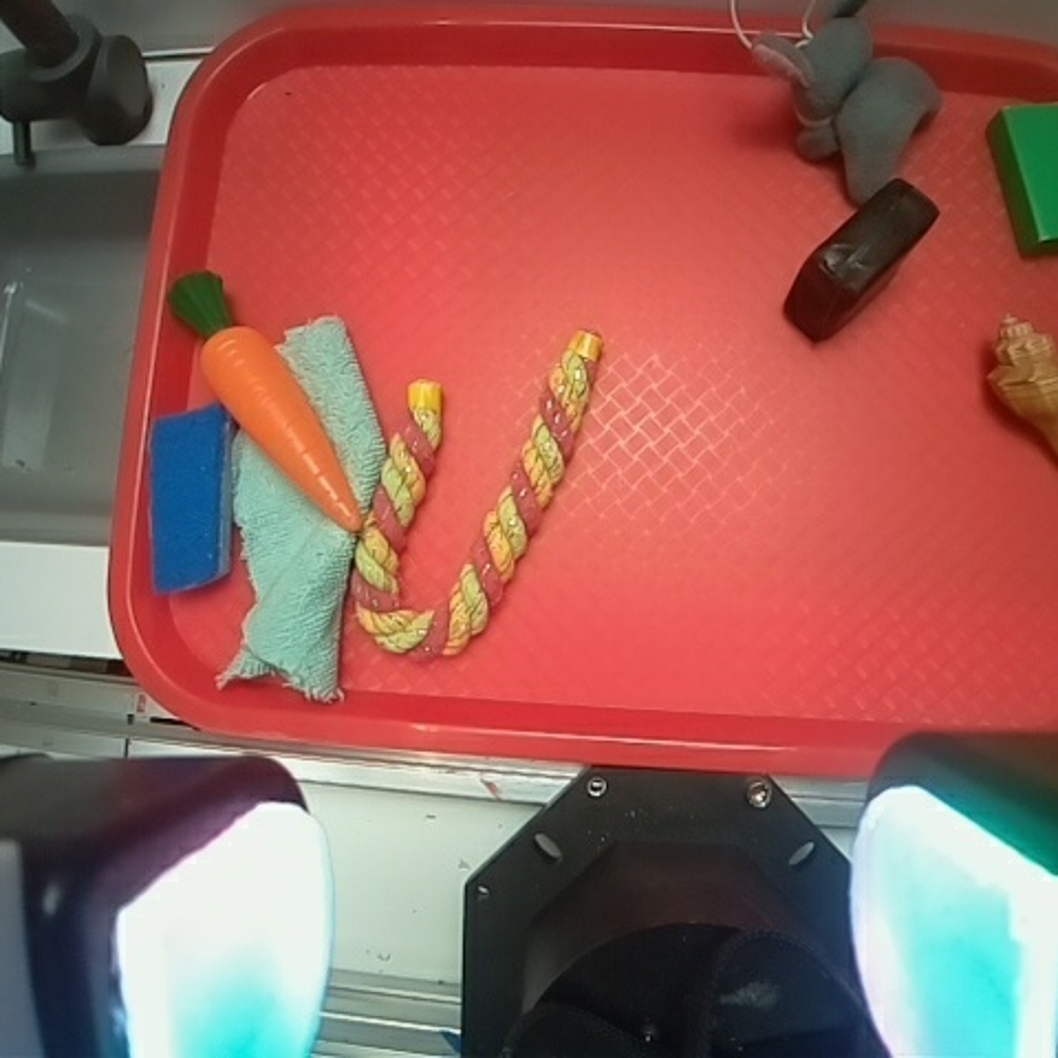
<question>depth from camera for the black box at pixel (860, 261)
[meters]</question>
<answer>0.243 meters.</answer>
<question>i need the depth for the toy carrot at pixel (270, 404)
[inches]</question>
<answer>10.5 inches.</answer>
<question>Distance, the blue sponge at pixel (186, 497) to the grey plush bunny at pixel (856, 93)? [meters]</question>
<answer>0.294 meters.</answer>
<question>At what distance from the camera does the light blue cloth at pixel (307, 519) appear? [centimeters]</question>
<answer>26.9 centimeters.</answer>
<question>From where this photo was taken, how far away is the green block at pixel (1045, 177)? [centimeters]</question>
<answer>26.9 centimeters.</answer>
